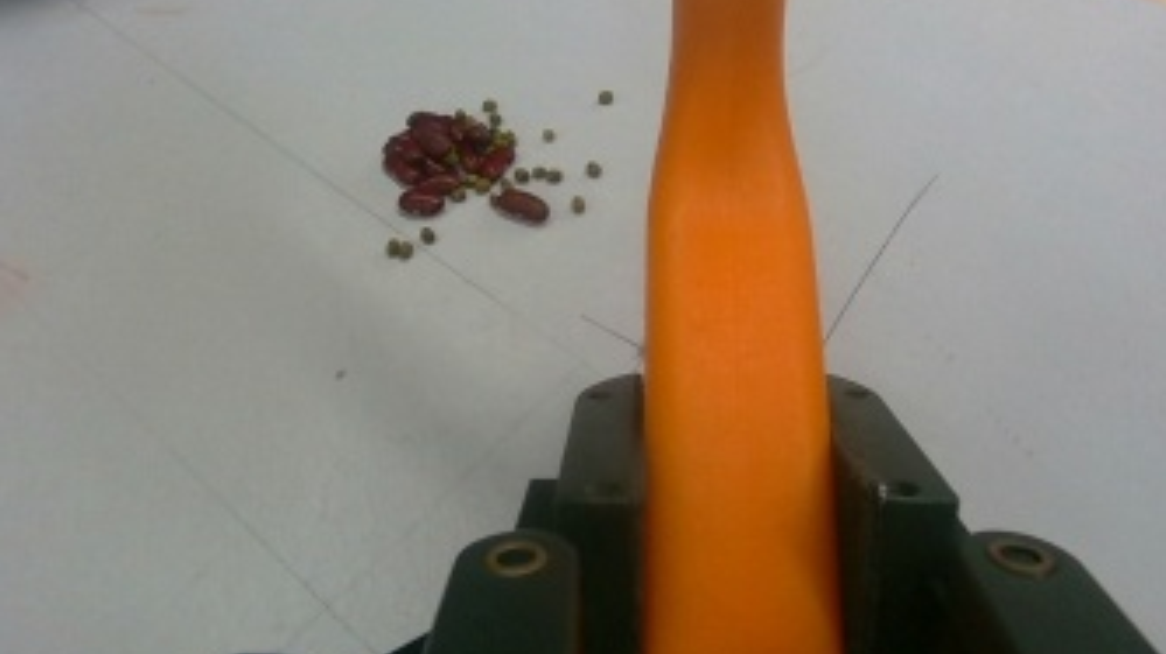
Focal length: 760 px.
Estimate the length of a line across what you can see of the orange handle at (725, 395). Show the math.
Real size ~ 2.1 cm
Edge pixels: (649, 395), (824, 395)
Apparent size = 824 - 649 = 175 px
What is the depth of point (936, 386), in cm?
22.0
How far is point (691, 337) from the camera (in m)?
0.094
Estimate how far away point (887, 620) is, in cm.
7.8
